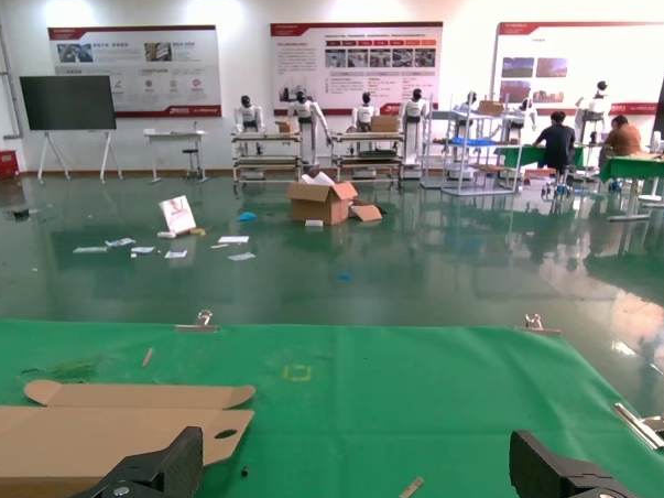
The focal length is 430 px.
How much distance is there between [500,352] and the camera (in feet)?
2.24

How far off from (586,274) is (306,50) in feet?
16.59

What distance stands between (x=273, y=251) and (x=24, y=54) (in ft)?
18.08

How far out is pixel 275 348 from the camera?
694 millimetres

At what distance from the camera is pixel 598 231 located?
480.3cm

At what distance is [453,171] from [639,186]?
249.8cm

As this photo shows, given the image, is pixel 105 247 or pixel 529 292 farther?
pixel 105 247

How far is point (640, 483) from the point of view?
0.43 metres

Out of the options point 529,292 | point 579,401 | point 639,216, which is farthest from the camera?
point 639,216

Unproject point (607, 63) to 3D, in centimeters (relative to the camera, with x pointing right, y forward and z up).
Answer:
(401.9, 628.3, 271.0)

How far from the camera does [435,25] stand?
6.47 metres

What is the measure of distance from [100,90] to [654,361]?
24.126ft

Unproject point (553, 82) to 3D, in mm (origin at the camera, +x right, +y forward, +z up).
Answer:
(3282, 6391, 2475)

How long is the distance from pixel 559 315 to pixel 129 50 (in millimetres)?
6650

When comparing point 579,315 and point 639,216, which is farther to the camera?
point 639,216

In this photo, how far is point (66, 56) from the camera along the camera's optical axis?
249.11 inches

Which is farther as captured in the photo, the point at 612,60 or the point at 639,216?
the point at 612,60

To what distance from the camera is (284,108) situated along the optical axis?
6780 millimetres

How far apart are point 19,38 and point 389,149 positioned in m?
5.67

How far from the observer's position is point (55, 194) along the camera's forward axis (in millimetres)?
5675

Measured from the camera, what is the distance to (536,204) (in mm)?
6042

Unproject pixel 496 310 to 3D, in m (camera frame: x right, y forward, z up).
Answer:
(1.091, 2.864, -0.408)

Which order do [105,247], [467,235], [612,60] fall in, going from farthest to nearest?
[612,60] → [467,235] → [105,247]
